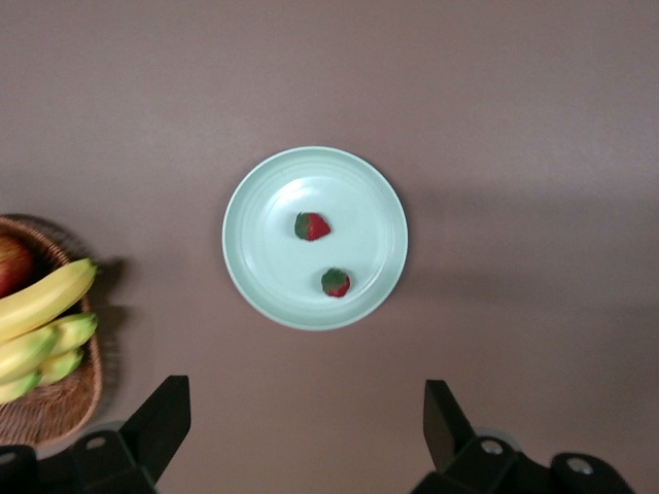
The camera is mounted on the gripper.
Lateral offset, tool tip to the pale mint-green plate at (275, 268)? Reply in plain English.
Taken left-right from the claw, the pale mint-green plate is located 5.5 cm left.
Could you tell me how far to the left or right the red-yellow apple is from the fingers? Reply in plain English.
For the fingers to line up with the red-yellow apple, the hand should shift 32.1 cm left.
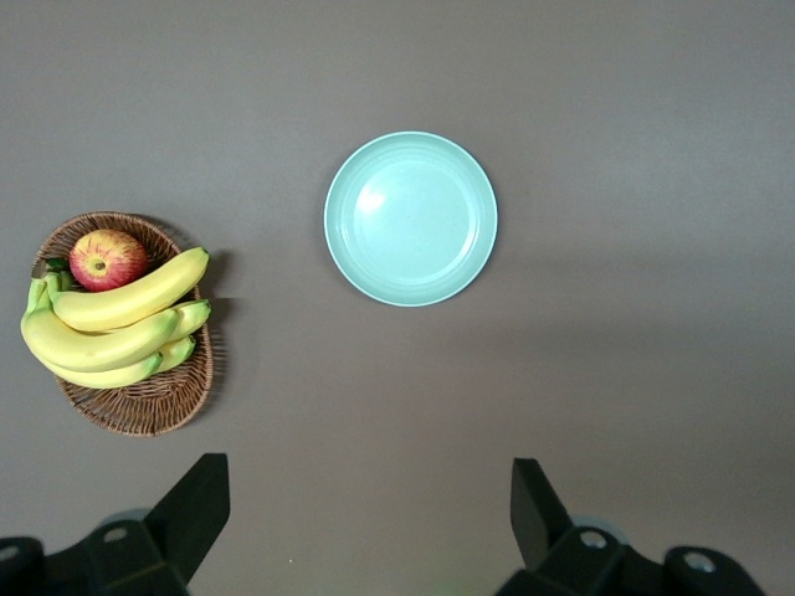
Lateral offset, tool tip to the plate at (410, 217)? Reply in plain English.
Taken left-right from the claw, the plate at (410, 217) is located 2.0 cm right.
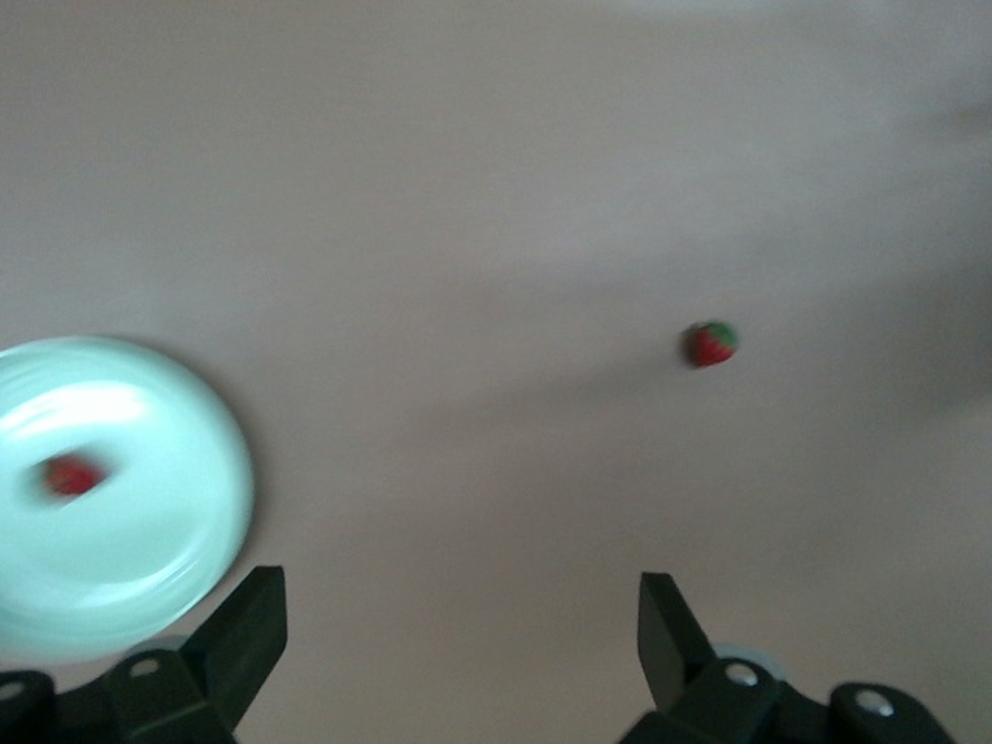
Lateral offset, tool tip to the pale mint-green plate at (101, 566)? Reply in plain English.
Taken left-right from the claw, the pale mint-green plate is located 25.3 cm left.
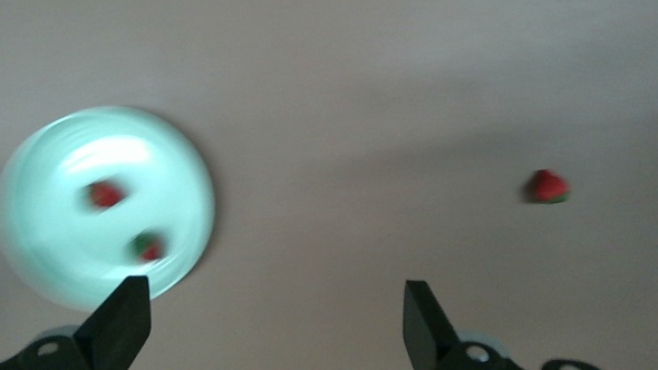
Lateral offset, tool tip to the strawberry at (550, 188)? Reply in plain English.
Taken left-right from the claw, the strawberry at (550, 188) is located 26.8 cm right.
